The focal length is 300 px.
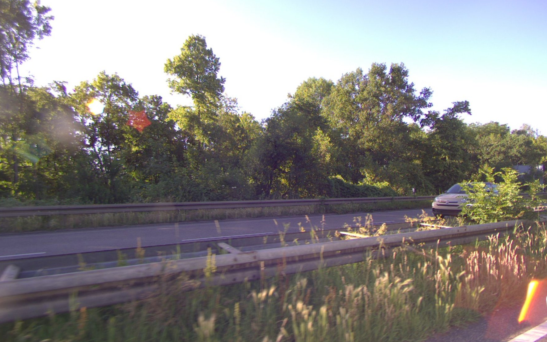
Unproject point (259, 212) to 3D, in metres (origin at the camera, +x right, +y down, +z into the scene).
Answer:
(-0.64, 1.90, 14.30)

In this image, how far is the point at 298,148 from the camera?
752 inches

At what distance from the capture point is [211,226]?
10544 millimetres

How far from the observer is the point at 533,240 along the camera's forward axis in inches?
227

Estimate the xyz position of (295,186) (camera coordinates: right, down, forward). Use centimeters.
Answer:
(146, 102, 2056)

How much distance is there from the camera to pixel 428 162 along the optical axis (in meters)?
38.2

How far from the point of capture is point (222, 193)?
16431 mm

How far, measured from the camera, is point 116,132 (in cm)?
4832

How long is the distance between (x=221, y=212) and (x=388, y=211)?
29.1 ft

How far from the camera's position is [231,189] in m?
16.8

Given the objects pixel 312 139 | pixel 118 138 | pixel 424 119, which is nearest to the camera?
pixel 312 139

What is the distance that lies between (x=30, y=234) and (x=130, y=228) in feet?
8.90

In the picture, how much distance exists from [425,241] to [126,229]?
8.97 metres

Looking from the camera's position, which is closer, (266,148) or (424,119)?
(266,148)

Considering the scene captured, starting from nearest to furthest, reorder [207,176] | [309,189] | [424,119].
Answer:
[207,176] → [309,189] → [424,119]

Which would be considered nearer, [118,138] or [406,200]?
[406,200]

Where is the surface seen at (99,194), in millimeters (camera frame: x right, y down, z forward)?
(-7842, 1002, 13510)

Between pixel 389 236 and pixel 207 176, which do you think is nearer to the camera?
pixel 389 236

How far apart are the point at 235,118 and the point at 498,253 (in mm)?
55410

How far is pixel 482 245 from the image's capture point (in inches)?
200

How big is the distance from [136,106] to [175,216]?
115 feet

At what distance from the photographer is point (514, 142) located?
6474 centimetres

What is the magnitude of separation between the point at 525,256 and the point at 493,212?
1497mm
